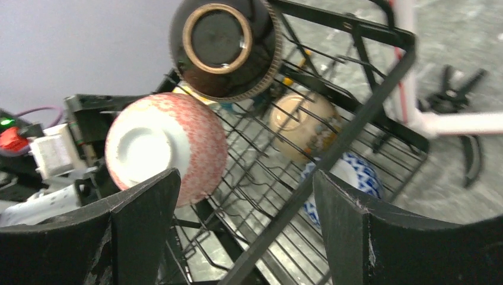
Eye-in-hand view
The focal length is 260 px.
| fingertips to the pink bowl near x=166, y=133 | 9 centimetres |
